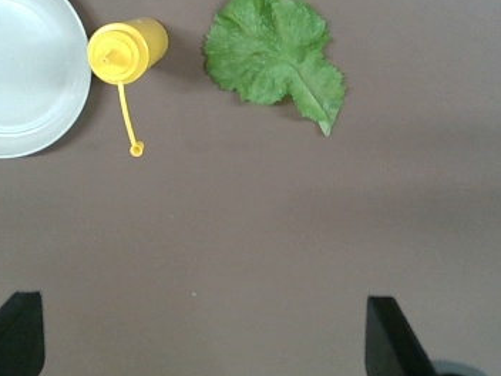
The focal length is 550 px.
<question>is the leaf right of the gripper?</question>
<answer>Yes</answer>
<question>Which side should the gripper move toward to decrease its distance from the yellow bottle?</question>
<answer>Left</answer>
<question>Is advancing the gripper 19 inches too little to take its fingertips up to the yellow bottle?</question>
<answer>No</answer>
